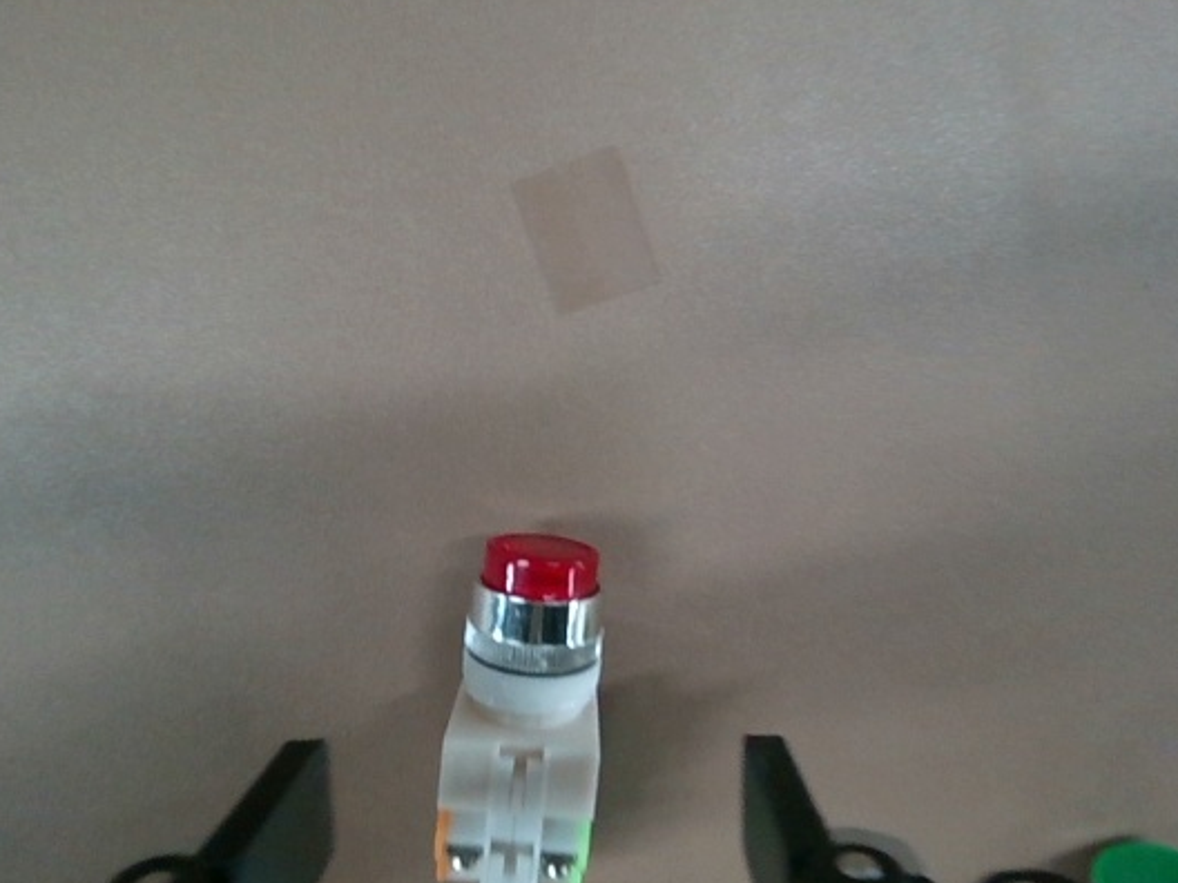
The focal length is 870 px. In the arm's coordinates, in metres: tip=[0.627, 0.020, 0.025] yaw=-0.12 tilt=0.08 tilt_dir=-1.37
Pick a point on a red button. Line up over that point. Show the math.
Red button: at (532, 701)
Where the gripper would land: (539, 771)
Gap right in the picture ≈ -0.001 m
Gap up in the picture ≈ 0.013 m
Picture right, in the arm's axes = (cos(yaw), sin(yaw)) = (cos(-0.12), sin(-0.12)) = (0.993, -0.120)
Picture up, in the arm's axes = (-sin(yaw), cos(yaw)) = (0.120, 0.993)
Move = gap right × picture right + gap up × picture up = -0.001 × (0.993, -0.120) + 0.013 × (0.120, 0.993) = (0.001, 0.013) m
Goal = tip + move = (0.627, 0.020) + (0.001, 0.013) = (0.628, 0.033) m
Distance to move = √(0.001² + 0.013²) = 0.013 m
Lined up before the move (within 0.02 m)? 0.013 < 0.02, so yes
